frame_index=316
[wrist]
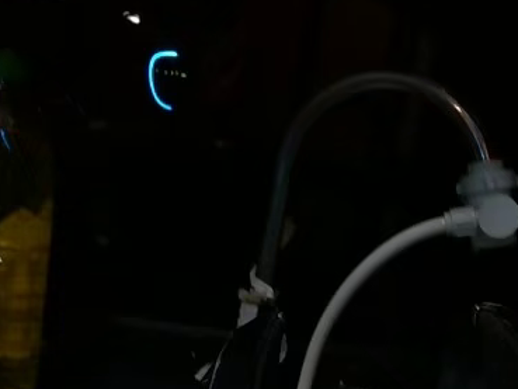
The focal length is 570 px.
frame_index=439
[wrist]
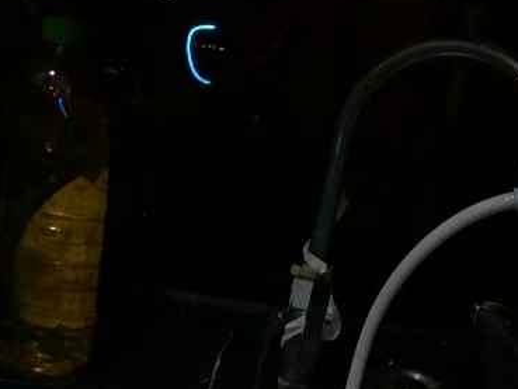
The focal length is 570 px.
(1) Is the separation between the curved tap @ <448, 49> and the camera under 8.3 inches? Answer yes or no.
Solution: No.
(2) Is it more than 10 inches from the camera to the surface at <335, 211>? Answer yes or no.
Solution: Yes.
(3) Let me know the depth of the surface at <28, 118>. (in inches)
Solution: 16.6 inches.
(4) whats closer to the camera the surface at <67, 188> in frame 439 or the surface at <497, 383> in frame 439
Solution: The surface at <497, 383> in frame 439.
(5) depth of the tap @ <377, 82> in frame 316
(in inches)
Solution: 16.0 inches.
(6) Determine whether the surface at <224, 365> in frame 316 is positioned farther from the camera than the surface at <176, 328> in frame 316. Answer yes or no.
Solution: No.
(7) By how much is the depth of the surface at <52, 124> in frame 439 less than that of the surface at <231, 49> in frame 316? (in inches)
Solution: 2.7 inches.
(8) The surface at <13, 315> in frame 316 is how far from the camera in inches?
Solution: 17.6 inches.
